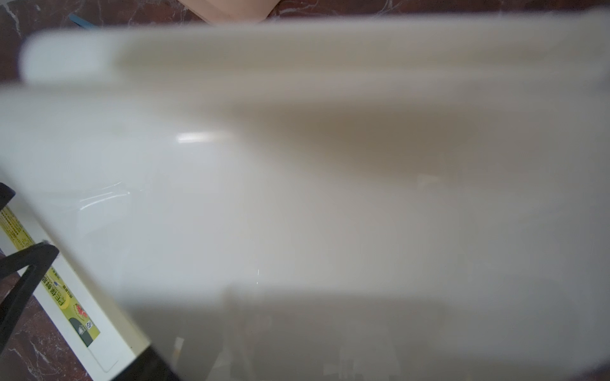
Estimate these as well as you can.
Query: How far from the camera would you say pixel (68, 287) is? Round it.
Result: Somewhere near 10 in.
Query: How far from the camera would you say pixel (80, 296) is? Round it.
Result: Somewhere near 10 in.
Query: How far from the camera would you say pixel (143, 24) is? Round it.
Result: Somewhere near 12 in.
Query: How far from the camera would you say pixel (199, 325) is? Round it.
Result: Somewhere near 9 in.
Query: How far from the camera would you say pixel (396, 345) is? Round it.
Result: Somewhere near 3 in.
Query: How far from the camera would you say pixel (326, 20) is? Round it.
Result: Somewhere near 10 in.
